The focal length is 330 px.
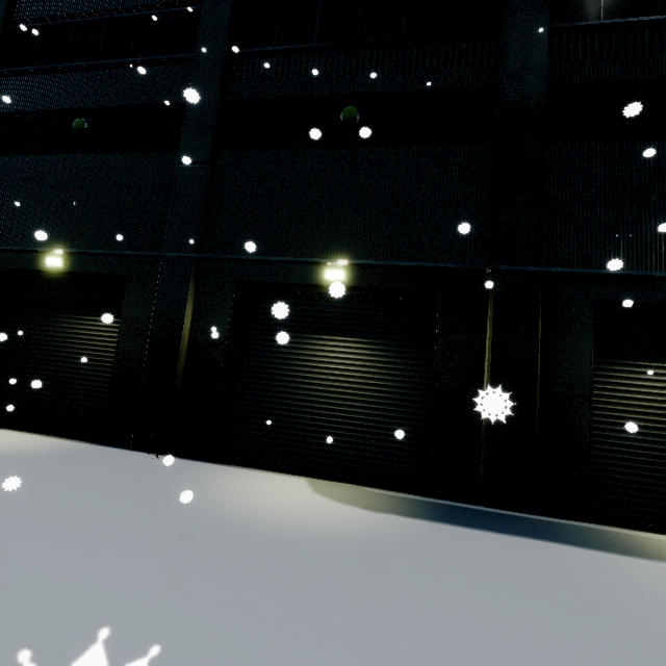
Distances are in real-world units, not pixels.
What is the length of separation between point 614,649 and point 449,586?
59.2 inches

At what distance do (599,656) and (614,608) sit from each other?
1.09 metres

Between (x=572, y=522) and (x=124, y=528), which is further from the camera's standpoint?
(x=572, y=522)

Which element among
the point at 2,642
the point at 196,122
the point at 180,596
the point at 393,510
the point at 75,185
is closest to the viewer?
the point at 2,642

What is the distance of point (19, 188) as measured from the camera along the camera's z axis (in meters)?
9.94

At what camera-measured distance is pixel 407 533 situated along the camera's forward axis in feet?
16.8

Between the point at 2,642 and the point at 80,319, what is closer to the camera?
the point at 2,642

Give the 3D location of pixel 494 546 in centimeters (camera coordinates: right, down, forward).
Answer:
(241, 319, 496)

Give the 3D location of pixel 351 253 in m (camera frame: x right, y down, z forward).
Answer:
(0.43, -1.90, 7.93)

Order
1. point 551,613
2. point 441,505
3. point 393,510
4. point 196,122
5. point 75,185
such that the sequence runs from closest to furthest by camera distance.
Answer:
point 551,613 → point 393,510 → point 441,505 → point 196,122 → point 75,185

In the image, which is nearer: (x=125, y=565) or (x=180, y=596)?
(x=180, y=596)

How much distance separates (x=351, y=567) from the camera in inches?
160

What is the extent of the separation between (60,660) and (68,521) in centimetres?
255

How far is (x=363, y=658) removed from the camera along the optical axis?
110 inches

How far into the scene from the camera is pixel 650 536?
5965 millimetres

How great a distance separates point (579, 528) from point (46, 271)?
14093mm

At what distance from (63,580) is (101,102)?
1205 centimetres

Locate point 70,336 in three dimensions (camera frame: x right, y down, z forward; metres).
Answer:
(-7.39, 0.10, 9.37)

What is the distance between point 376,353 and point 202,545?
16.5ft

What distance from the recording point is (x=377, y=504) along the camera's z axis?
615 cm

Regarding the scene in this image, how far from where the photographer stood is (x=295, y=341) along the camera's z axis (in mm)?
8234

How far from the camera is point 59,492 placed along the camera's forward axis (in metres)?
5.33

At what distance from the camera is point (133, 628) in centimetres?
286
